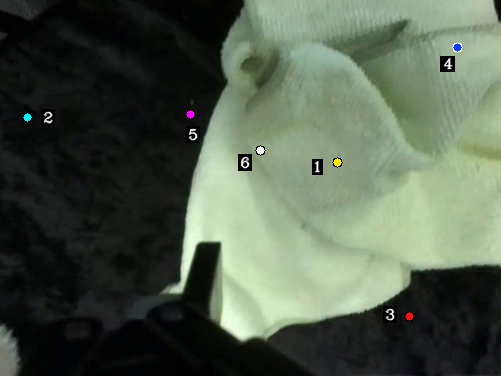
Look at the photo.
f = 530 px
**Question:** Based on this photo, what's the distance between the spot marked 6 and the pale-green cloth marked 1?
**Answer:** ~0.03 m.

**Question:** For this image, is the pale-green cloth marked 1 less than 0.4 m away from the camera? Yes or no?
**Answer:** Yes.

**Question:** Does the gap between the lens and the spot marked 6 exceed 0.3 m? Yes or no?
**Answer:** No.

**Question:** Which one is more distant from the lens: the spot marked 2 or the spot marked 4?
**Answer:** The spot marked 2.

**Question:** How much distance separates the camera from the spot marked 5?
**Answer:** ~0.28 m.

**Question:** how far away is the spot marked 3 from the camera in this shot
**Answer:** ~0.29 m.

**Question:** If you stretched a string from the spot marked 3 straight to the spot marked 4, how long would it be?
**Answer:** ~0.14 m.

